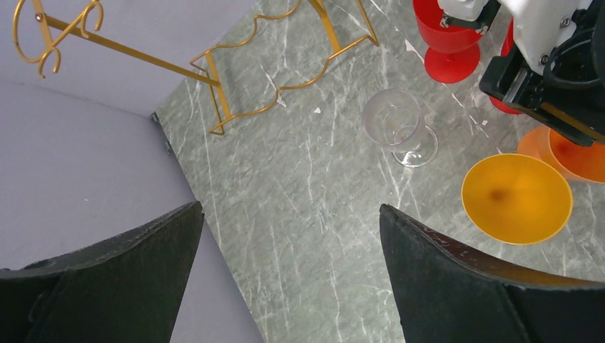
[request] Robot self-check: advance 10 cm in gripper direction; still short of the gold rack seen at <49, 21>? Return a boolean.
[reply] True
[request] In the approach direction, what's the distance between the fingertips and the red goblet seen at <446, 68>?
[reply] 33.0 cm.
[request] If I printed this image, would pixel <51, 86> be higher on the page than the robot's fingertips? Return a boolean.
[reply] True.
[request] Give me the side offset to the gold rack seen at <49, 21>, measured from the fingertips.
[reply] 26.9 cm left.
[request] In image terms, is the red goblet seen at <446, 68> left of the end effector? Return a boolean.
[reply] False
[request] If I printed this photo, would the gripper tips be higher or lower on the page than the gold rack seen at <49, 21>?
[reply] Lower.
